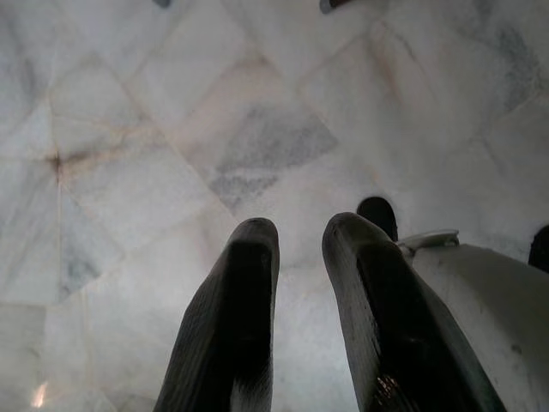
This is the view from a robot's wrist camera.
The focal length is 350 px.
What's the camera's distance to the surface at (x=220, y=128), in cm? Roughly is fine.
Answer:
approx. 70cm
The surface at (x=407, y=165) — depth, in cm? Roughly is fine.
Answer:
approx. 65cm
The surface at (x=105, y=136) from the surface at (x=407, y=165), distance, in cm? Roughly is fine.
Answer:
approx. 63cm
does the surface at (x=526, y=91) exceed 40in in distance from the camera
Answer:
no
